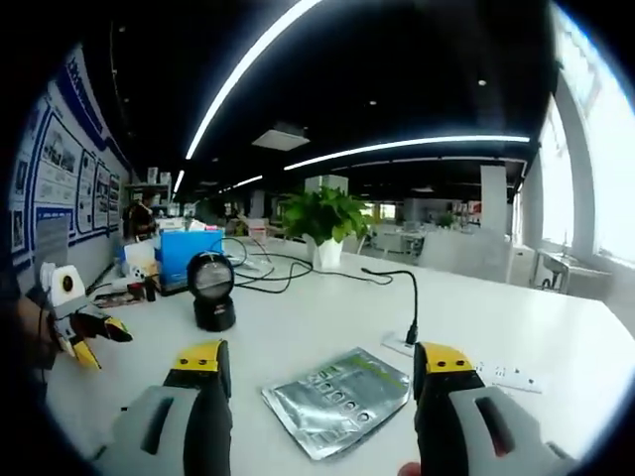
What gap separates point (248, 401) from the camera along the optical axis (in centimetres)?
17.7

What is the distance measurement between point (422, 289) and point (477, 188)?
18.048 ft

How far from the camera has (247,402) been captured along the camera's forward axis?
0.175 metres

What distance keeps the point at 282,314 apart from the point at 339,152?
4587 millimetres

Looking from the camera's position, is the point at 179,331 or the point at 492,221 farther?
the point at 492,221

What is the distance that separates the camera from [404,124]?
3.041 meters

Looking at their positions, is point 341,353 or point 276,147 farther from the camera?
point 276,147

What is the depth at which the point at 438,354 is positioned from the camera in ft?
0.274

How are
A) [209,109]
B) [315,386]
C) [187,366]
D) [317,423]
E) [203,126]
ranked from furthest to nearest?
[203,126]
[209,109]
[315,386]
[317,423]
[187,366]

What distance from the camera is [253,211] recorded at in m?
5.481

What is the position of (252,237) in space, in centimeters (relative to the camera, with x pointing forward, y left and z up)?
(129.6, 50.1, 4.6)

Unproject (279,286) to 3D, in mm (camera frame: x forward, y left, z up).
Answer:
(580, 144, -118)

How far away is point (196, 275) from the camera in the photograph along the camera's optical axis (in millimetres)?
300

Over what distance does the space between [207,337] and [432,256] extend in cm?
93.6

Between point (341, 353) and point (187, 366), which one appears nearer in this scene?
point (187, 366)

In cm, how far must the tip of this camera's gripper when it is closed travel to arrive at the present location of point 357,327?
26.7

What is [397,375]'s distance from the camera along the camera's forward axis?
232mm

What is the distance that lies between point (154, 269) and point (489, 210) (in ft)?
17.929

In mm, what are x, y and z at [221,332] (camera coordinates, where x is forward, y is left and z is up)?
(312, 191, -155)

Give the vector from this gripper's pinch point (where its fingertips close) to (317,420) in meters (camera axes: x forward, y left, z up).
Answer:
(0.032, 0.024, -0.126)

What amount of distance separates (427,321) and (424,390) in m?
0.363

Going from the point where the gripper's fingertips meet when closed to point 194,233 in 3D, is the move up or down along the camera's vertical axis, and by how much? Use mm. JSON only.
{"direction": "up", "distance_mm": 91}

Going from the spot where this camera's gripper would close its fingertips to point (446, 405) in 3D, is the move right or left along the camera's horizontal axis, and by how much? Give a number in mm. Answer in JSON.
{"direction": "right", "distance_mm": 31}

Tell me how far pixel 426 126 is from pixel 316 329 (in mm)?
3789

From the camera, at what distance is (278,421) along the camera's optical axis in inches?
6.10

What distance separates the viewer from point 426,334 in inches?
13.15

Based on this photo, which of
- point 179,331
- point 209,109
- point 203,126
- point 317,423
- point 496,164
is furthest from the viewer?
point 496,164
